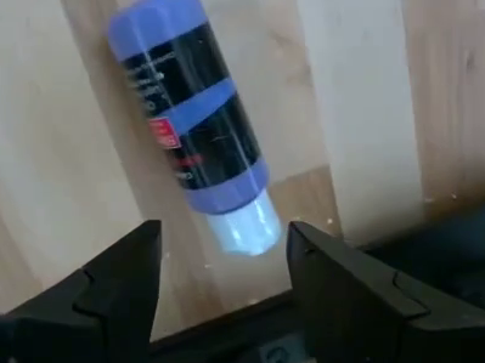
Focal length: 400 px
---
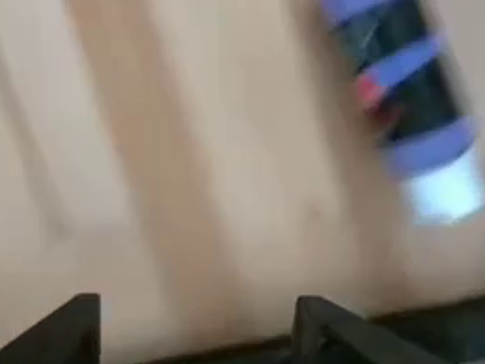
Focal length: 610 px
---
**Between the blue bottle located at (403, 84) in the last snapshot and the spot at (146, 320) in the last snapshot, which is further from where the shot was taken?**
The spot at (146, 320) in the last snapshot is the more distant one.

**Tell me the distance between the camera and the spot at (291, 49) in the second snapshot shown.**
Its depth is about 26.0 cm.

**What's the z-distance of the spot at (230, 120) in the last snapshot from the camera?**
It's 26.7 cm away.

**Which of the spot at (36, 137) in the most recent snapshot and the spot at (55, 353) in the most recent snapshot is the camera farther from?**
That would be the spot at (36, 137) in the most recent snapshot.

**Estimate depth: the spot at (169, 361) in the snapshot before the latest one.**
The depth is 18.0 cm.

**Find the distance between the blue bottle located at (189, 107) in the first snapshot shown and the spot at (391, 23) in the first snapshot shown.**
About 9.8 cm apart.

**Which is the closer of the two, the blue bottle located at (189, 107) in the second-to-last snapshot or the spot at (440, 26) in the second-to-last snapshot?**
The blue bottle located at (189, 107) in the second-to-last snapshot is closer.

